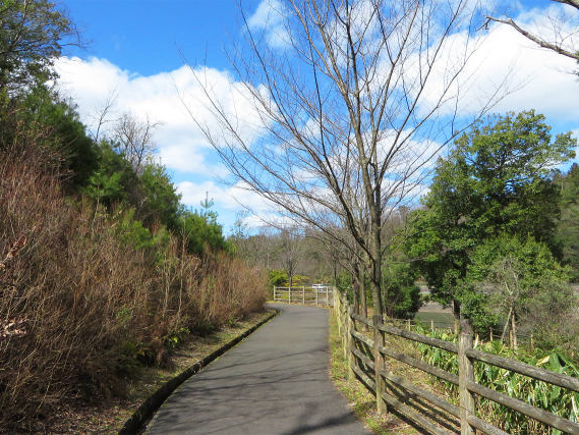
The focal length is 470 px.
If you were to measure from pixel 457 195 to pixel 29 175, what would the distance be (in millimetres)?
26571

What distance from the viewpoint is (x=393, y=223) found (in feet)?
47.3

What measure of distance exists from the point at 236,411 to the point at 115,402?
1.64 metres

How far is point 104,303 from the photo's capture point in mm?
6516

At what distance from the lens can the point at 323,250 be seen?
20496mm

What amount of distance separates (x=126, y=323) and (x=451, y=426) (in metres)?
4.85

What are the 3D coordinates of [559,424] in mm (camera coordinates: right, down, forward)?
(1690, 1295, 2954)

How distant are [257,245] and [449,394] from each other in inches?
1979

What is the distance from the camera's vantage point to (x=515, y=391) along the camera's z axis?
5.80m

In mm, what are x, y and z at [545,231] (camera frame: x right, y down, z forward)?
(15245, 848, 28006)

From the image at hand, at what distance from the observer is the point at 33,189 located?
5.76 metres

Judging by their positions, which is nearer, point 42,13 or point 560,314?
point 560,314

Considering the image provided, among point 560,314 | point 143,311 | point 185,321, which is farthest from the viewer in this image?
point 560,314

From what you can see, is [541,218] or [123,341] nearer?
[123,341]

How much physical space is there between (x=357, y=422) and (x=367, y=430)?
14.2 inches

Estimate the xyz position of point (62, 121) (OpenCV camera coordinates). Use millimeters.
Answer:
(-5842, -2462, 11913)

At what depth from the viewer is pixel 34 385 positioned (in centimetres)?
490

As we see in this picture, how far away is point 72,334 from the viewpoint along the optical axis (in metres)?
5.80

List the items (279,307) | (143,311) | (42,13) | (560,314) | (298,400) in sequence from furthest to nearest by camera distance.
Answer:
(279,307) → (42,13) → (560,314) → (143,311) → (298,400)

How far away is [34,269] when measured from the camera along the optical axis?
5.19 metres

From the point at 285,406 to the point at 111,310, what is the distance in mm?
2829

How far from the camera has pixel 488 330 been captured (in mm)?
24488
